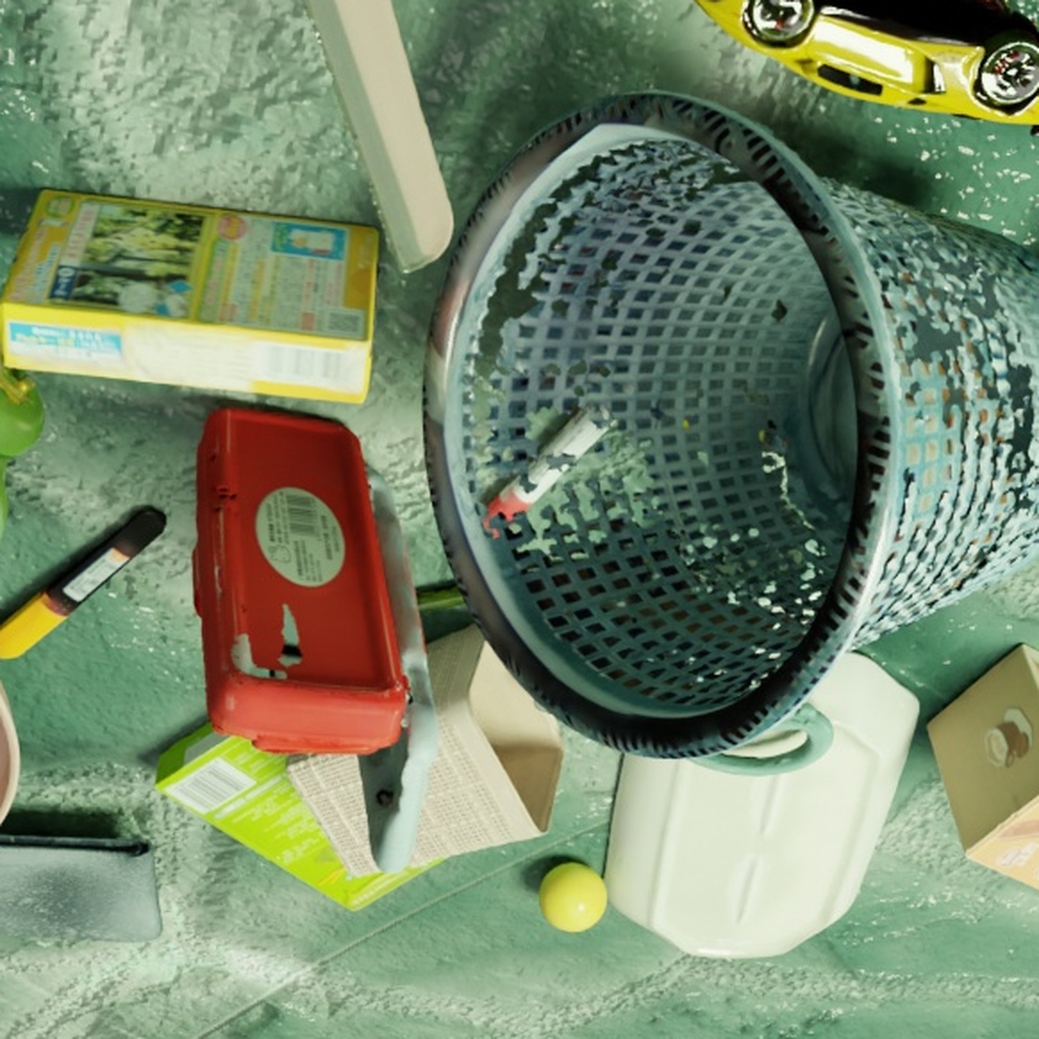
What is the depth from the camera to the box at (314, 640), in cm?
69.7
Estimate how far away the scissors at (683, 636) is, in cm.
81.0
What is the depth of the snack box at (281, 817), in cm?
91.6
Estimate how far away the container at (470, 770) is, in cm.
83.4
